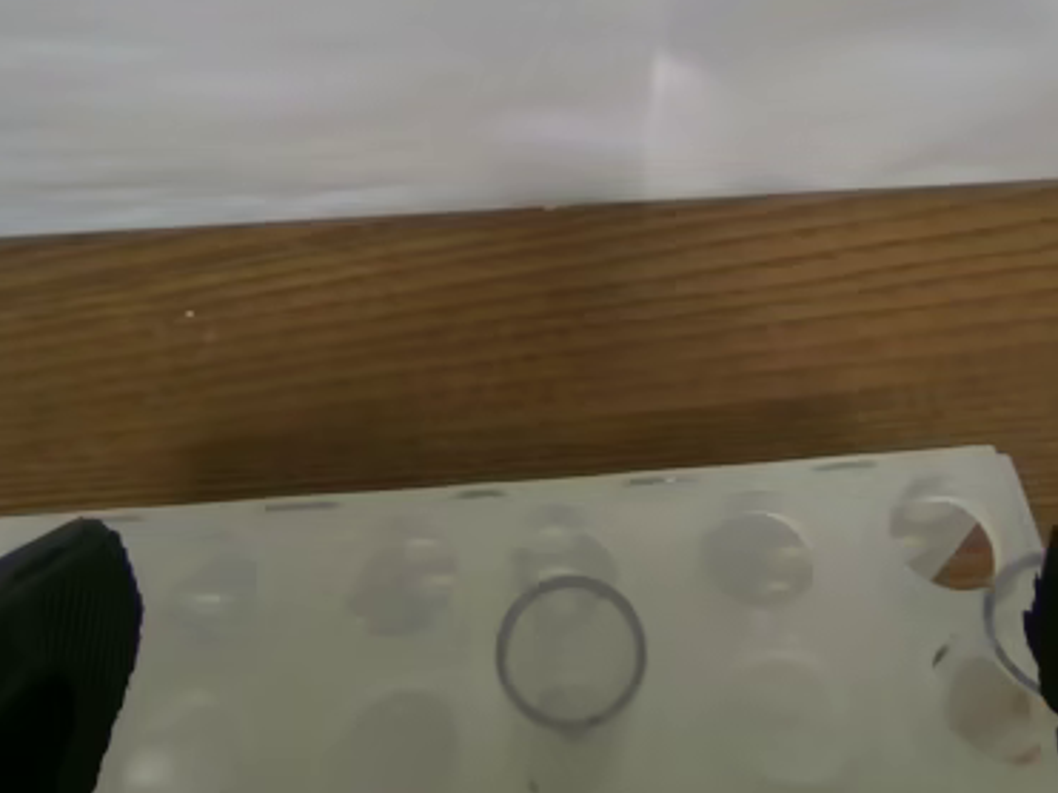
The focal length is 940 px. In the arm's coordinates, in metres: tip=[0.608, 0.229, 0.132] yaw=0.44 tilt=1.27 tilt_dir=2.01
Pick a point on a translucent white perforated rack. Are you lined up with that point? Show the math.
Translucent white perforated rack: pixel (828, 686)
Where the gripper would land if lowered vertically: (603, 707)
Offset right in the picture ≈ 0.034 m
Offset up in the picture ≈ 0.004 m
Picture right, in the arm's axes = (cos(yaw), sin(yaw)) = (cos(0.44), sin(0.44)) = (0.905, 0.426)
Picture up, in the arm's axes = (-sin(yaw), cos(yaw)) = (-0.426, 0.905)
Move = offset right × picture right + offset up × picture up = 0.034 × (0.905, 0.426) + 0.004 × (-0.426, 0.905) = (0.029, 0.018) m
Goal = tip + move = (0.608, 0.229) + (0.029, 0.018) = (0.637, 0.247) m
Length of the move = √(0.029² + 0.018²) = 0.034 m
Lined up (within 0.02 m)? 0.034 ≥ 0.02, so no
